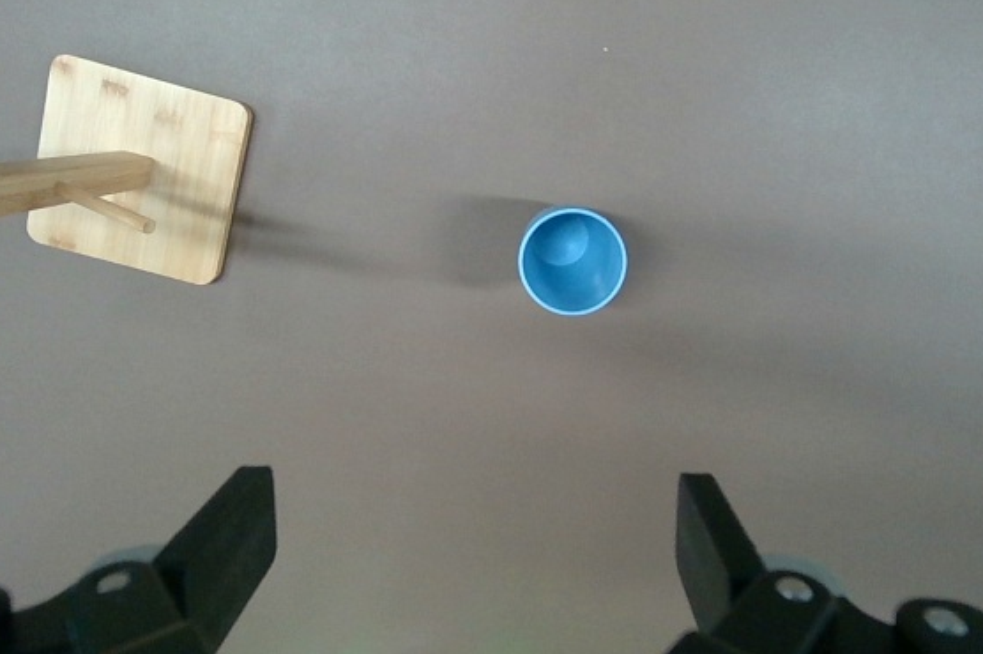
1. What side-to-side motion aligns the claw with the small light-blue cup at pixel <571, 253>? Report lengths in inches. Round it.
right 2
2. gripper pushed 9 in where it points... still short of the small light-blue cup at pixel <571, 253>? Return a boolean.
true
